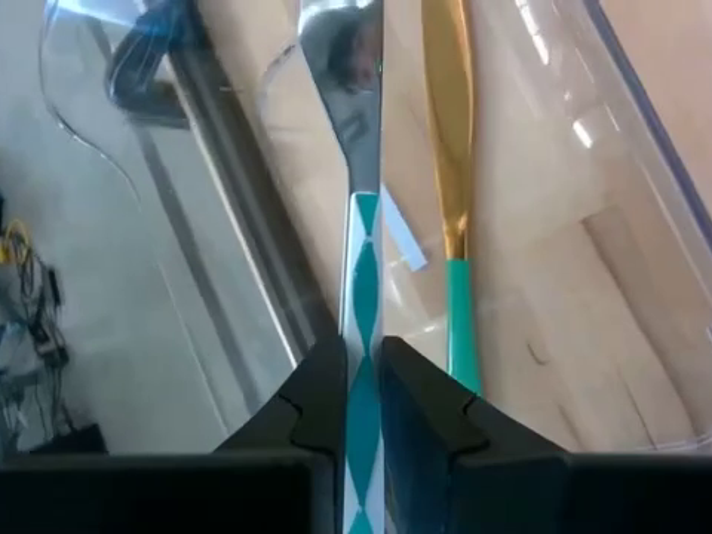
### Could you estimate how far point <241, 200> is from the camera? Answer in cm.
About 25.5 cm

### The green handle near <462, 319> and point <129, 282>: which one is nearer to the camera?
The green handle near <462, 319>

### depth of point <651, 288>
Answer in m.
About 0.175 m

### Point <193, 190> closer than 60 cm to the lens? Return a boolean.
True

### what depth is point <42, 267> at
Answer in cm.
About 221.8 cm

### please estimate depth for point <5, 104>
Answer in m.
About 2.180 m

